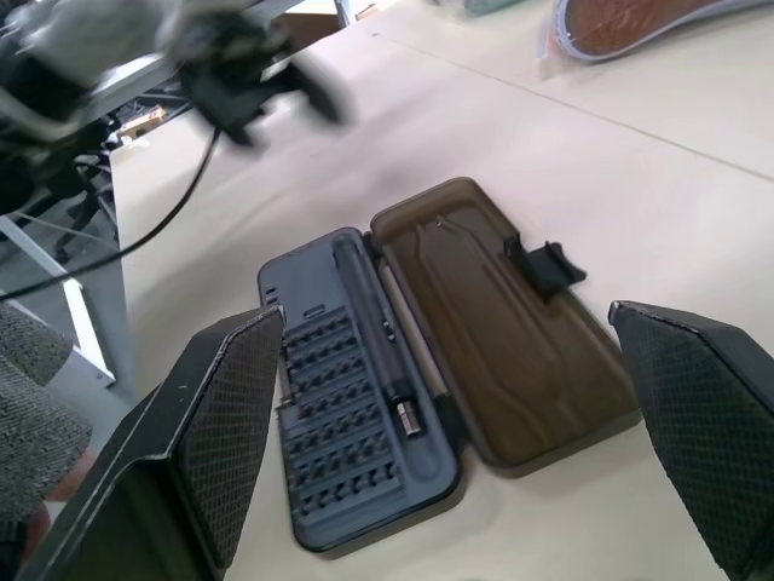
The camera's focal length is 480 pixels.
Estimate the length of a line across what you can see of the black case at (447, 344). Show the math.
True size ≈ 16.5 cm
Endpoints: (280, 418), (569, 292)
Apparent size = sqrt((569 - 280)^2 + (418 - 292)^2) = 315 px
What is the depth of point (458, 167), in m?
0.38
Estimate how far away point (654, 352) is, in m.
0.09
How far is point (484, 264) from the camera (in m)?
0.28
